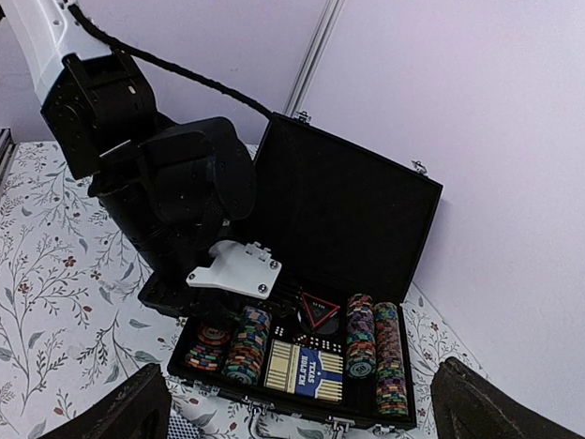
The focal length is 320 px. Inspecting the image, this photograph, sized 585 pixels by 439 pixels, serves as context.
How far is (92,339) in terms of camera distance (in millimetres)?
297

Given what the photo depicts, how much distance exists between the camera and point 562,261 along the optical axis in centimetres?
35.4

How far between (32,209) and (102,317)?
0.239 meters

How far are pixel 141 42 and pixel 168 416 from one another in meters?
0.715

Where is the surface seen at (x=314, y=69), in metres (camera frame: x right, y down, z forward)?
(0.058, -0.402, 0.796)

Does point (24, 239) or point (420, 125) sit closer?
point (24, 239)

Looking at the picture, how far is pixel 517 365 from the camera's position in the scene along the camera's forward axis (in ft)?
1.326

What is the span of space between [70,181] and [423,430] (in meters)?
0.681

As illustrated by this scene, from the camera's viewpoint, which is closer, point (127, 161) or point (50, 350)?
point (127, 161)

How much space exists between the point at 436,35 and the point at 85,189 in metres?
0.703

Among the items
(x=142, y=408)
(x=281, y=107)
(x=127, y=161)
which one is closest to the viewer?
(x=142, y=408)

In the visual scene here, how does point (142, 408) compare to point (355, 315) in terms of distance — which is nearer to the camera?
point (142, 408)

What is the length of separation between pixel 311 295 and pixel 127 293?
9.89 inches

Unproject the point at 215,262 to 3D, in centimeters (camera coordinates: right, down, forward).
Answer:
(-6.7, 3.7, 26.9)

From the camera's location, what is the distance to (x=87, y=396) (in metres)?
0.246

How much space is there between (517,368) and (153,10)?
972 mm

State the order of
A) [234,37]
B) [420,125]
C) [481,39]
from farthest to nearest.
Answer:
[234,37] > [420,125] > [481,39]

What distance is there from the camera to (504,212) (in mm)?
434

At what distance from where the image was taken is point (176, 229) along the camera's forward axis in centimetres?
24.2

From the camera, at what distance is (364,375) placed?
0.369m

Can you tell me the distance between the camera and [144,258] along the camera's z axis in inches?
9.88

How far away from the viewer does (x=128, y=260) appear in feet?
1.326

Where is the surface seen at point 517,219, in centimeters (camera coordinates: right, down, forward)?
(35.3, 0.1, 41.8)
